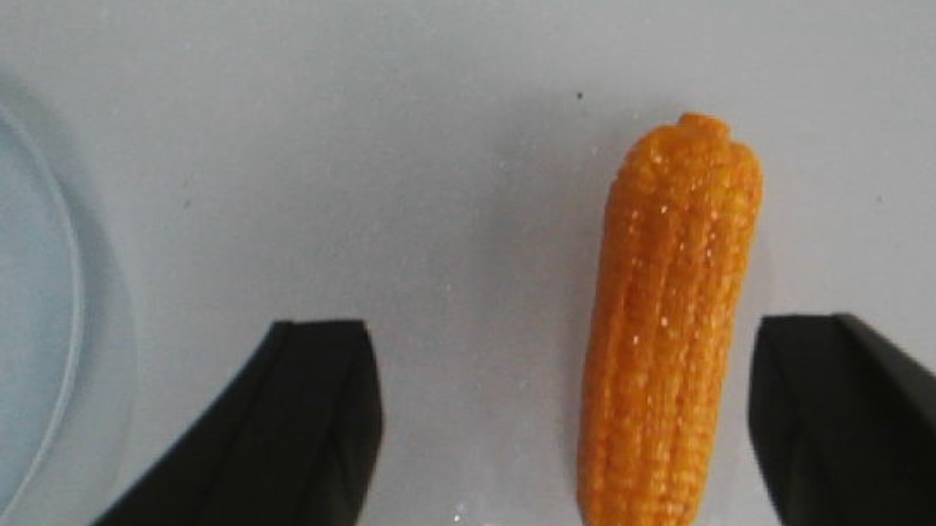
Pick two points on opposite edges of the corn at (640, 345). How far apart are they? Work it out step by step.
Actual size ≈ 4.0 cm
Edge pixels: (591, 336), (726, 363)
Size in pixels = √((726 - 591)² + (363 - 336)²) = 138 px
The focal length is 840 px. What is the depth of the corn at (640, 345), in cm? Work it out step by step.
Distance = focal length × actual size / size in pixels = 840 × 4.0 / 138 = 24.3 cm
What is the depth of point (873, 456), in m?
0.088
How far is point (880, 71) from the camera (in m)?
0.304
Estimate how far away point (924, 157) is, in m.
0.297
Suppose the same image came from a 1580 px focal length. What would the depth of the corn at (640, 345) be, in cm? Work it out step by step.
Distance = focal length × actual size / size in pixels = 1580 × 4.0 / 138 = 45.8 cm
